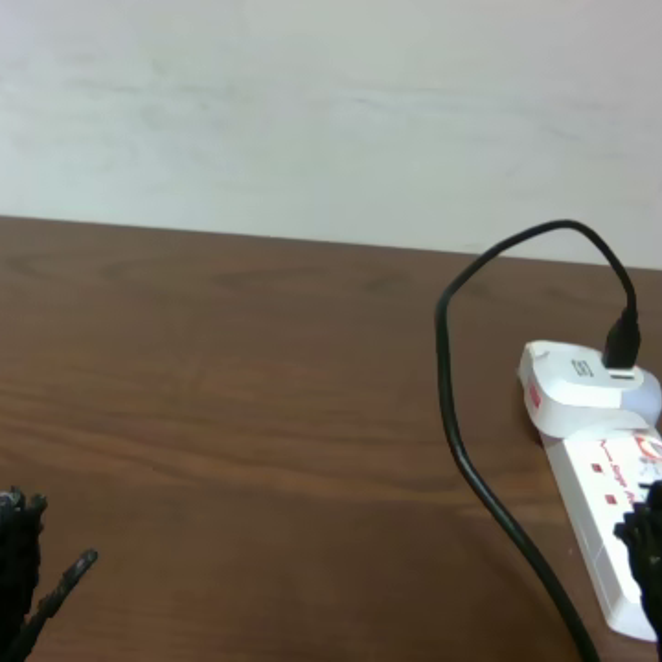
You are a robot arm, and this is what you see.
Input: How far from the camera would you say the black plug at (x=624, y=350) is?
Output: Roughly 335 millimeters from the viewpoint.
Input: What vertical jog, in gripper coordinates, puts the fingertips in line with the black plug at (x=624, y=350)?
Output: It's 79 millimeters down in the gripper's frame.
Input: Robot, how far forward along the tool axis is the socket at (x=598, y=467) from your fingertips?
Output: Around 184 millimeters to go.
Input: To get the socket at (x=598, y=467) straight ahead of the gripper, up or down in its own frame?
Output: Go down.
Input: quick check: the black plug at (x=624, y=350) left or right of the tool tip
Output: right
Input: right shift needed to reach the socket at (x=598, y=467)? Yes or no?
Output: Yes
